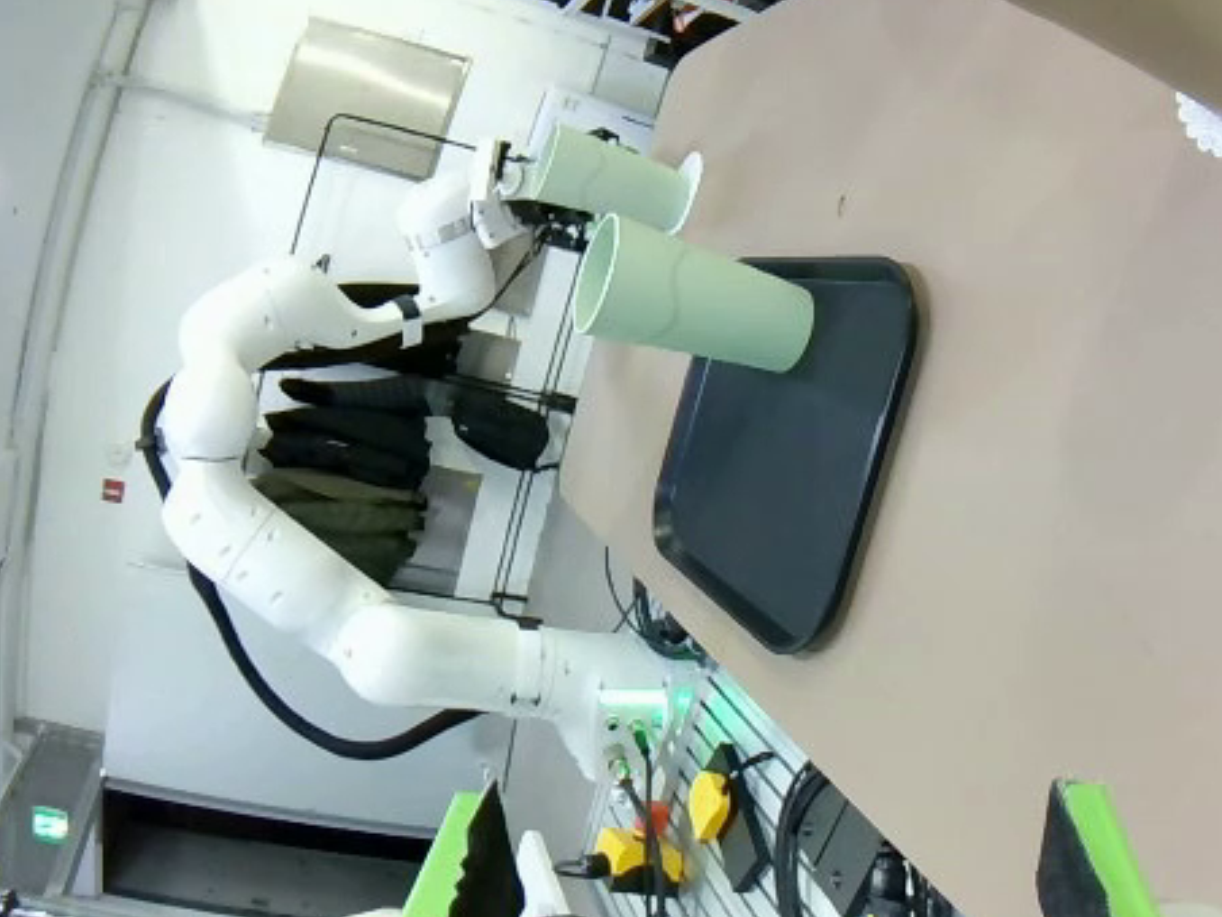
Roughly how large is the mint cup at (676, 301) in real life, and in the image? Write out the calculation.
True size ≈ 17.5 cm
Edge pixels: (579, 265), (805, 350)
Apparent size = √((805 - 579)² + (350 - 265)²) = 241 px
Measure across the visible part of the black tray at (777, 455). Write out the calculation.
True size ≈ 26.3 cm
Edge pixels: (729, 612), (832, 262)
Apparent size = √((832 - 729)² + (612 - 262)²) = 365 px
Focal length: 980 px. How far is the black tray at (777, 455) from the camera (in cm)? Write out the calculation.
Distance from the camera = focal length · true size / apparent size = 980 · 26.3 / 365 = 70.6 cm
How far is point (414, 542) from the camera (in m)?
4.25
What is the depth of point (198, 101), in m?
3.54
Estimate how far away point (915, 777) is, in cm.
50.7
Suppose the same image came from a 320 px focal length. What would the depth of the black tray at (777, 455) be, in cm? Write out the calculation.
Distance from the camera = focal length · true size / apparent size = 320 · 26.3 / 365 = 23.1 cm
